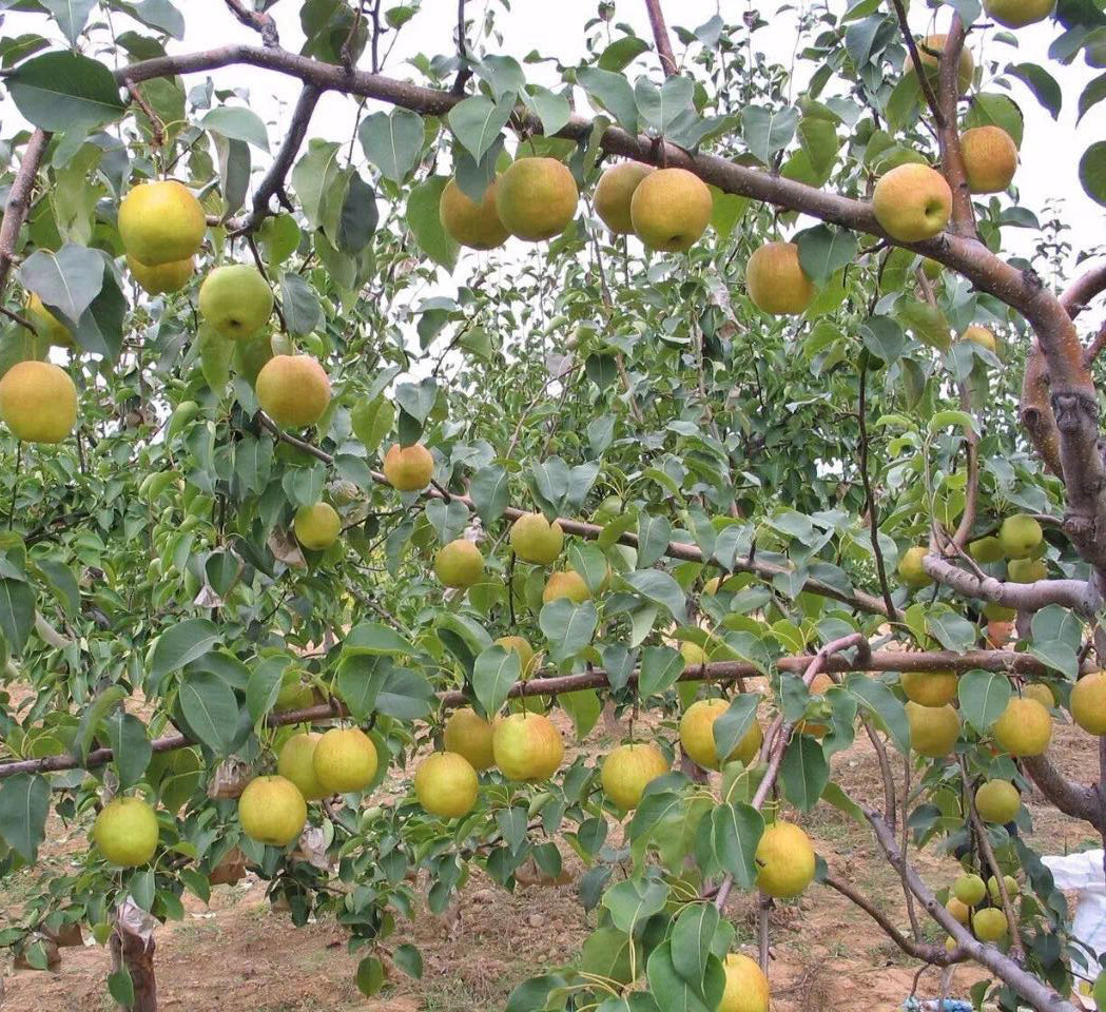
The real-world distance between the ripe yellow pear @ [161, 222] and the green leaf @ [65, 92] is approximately 0.5 ft.
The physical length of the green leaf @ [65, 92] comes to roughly 0.3 ft.
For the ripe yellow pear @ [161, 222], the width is 0.3 ft.
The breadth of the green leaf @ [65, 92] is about 0.2 ft.
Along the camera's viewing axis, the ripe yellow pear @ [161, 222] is 4.6 ft out.
